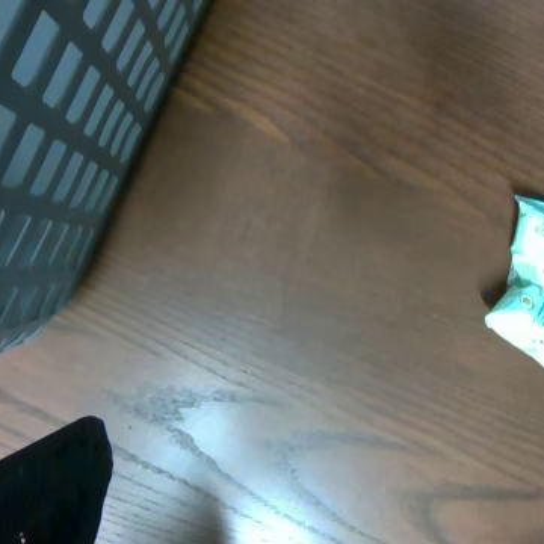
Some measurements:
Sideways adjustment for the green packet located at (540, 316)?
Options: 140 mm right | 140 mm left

140 mm right

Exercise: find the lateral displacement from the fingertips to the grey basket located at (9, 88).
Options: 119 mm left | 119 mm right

119 mm left

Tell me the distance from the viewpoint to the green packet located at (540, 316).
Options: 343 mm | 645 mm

343 mm

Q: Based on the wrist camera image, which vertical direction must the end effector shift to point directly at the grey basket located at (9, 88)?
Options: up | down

up

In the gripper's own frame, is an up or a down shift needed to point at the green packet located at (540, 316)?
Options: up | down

down

